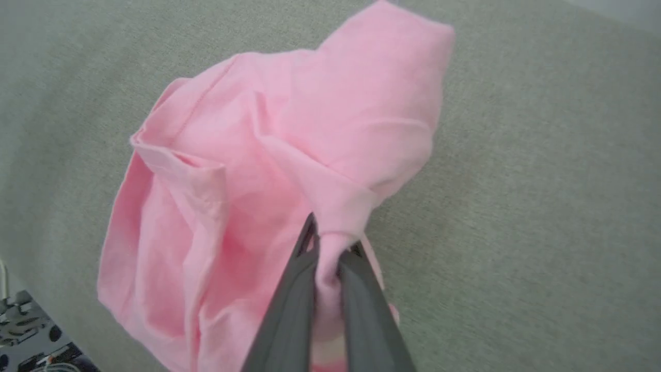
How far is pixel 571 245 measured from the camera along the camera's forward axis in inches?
6.08

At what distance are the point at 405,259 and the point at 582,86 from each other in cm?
21.3

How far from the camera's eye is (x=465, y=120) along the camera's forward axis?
0.610ft

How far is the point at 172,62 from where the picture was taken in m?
0.213

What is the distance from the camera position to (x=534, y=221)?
6.29 inches

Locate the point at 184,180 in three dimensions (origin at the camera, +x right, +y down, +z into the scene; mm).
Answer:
(-68, -2, 120)

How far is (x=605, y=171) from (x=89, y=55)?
0.436 m

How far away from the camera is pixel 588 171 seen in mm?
172

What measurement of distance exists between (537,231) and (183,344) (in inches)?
8.49

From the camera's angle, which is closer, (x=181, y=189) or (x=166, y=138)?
(x=181, y=189)

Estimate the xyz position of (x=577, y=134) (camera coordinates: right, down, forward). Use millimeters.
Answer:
(185, -38, 183)

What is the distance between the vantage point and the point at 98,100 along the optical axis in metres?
0.207

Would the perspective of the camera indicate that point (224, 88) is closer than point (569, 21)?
Yes

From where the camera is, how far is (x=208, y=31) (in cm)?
22.4

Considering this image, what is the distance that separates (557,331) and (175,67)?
1.074 ft

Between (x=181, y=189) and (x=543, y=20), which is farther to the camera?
(x=543, y=20)

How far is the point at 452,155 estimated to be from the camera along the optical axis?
176 mm

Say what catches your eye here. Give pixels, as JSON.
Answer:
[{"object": "garment", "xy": [289, 144]}]
